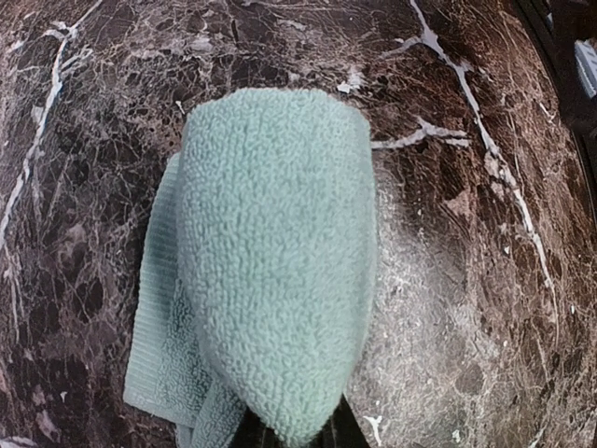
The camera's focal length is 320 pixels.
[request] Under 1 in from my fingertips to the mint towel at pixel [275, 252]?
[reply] no
